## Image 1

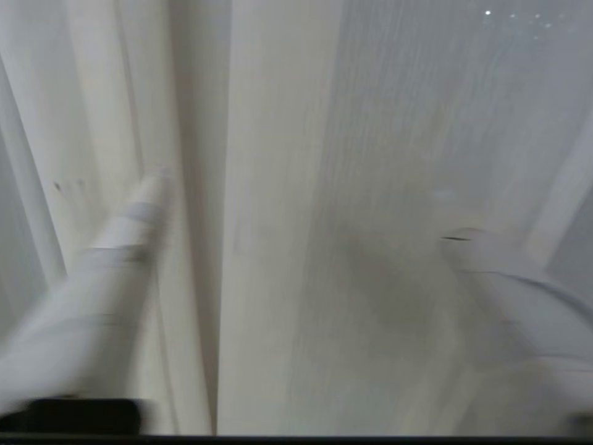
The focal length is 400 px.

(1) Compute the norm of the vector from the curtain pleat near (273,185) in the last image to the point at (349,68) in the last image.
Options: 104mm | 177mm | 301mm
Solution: 104mm
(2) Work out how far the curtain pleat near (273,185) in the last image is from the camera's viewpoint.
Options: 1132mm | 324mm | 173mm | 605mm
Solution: 324mm
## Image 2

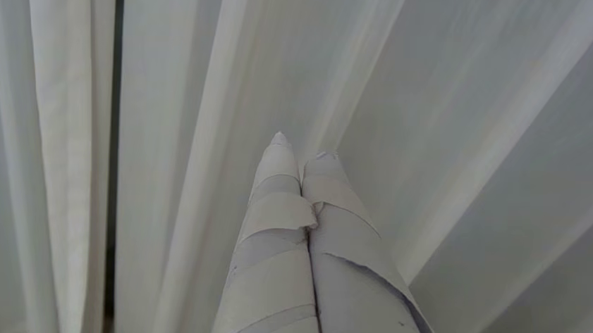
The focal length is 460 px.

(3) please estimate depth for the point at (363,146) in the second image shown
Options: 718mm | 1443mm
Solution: 718mm
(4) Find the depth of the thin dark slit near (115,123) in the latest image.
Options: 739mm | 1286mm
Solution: 739mm
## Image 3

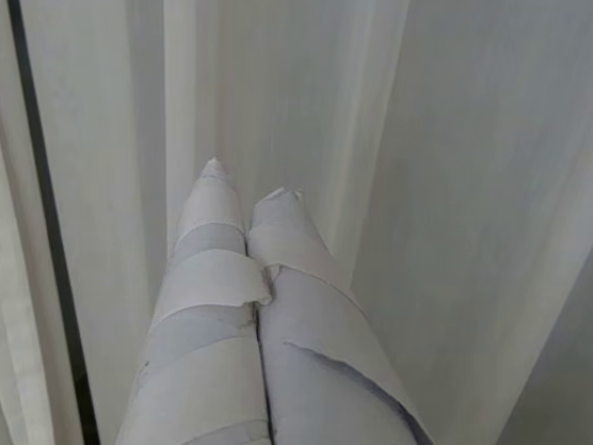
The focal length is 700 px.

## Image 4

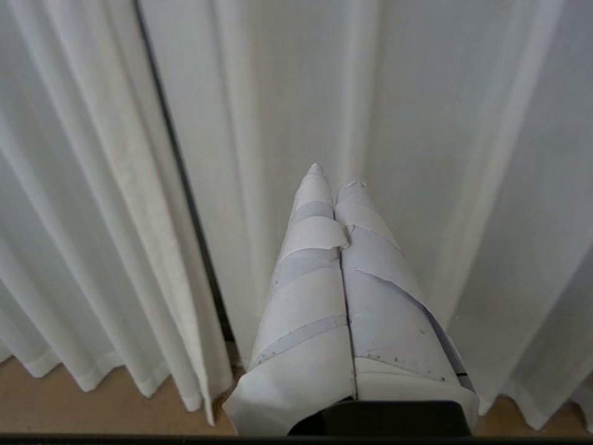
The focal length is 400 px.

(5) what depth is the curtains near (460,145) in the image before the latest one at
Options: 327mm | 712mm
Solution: 712mm
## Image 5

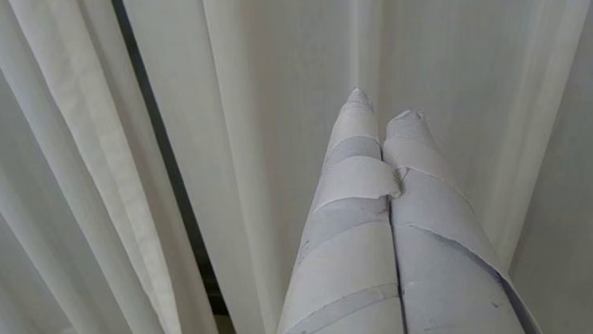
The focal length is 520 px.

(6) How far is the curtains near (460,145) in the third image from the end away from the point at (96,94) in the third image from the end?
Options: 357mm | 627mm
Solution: 357mm
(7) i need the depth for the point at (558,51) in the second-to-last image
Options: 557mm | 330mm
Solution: 557mm
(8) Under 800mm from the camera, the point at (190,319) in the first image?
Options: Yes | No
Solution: Yes
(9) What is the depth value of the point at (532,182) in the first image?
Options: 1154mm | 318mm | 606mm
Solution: 318mm
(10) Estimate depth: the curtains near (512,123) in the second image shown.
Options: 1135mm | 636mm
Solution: 636mm
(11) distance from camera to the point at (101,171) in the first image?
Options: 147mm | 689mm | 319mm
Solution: 319mm
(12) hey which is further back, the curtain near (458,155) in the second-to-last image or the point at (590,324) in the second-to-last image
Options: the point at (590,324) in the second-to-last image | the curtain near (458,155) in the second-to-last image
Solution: the point at (590,324) in the second-to-last image
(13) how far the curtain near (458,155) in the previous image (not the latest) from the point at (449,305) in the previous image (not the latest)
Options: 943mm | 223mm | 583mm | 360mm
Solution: 360mm
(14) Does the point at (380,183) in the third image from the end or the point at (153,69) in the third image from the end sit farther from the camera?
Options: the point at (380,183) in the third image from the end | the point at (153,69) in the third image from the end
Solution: the point at (380,183) in the third image from the end
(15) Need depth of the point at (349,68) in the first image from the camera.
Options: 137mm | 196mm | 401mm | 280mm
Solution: 280mm
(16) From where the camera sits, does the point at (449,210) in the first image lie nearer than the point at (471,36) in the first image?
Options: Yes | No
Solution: No
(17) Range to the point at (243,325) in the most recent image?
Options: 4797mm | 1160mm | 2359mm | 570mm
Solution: 1160mm
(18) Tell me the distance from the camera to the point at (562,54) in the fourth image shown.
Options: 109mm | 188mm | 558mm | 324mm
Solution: 558mm
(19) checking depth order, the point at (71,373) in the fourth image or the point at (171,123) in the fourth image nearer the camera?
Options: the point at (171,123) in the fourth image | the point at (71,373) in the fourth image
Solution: the point at (171,123) in the fourth image
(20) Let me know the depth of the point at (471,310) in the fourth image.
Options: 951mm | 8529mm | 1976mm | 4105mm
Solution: 951mm
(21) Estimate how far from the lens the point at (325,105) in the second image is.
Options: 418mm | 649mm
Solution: 649mm
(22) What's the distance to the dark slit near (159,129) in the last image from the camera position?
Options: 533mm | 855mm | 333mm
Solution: 855mm
